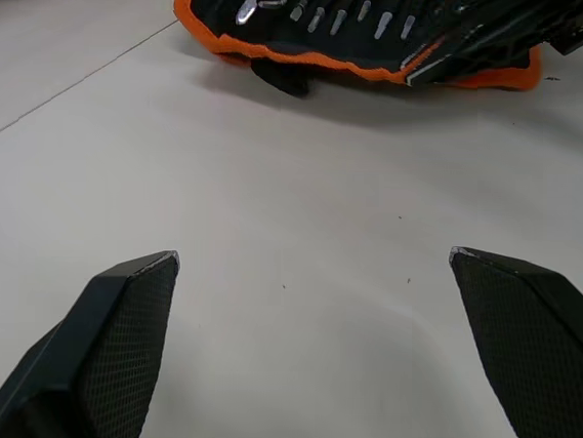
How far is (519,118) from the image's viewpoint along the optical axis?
0.664 feet

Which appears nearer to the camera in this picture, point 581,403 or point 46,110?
point 581,403

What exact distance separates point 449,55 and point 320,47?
8.2cm

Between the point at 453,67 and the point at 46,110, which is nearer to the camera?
the point at 453,67

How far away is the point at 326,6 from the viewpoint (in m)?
0.258

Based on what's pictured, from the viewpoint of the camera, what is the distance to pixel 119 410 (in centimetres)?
6.5

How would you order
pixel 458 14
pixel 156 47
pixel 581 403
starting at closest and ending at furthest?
pixel 581 403, pixel 458 14, pixel 156 47

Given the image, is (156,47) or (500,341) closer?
(500,341)

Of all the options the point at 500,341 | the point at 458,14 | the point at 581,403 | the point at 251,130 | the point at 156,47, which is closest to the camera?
the point at 581,403

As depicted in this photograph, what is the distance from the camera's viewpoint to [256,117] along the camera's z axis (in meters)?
0.218

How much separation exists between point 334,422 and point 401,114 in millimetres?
155

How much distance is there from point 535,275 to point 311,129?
0.494 feet

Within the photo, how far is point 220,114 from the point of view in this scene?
8.70 inches

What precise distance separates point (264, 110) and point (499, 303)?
0.169 meters

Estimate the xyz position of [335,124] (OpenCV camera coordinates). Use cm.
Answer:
(2.3, -4.9, 21.2)

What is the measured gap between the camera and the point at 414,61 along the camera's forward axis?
0.185m

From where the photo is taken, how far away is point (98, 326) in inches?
2.42

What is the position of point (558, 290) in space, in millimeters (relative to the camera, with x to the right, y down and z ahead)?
(47, 13, 71)

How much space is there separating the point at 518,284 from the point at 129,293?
7.1 centimetres

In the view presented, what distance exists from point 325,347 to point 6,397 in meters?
0.097

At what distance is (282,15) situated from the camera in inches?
10.03

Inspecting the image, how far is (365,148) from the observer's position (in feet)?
0.656

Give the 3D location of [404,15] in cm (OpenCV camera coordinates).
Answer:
(6.7, -12.1, 24.1)
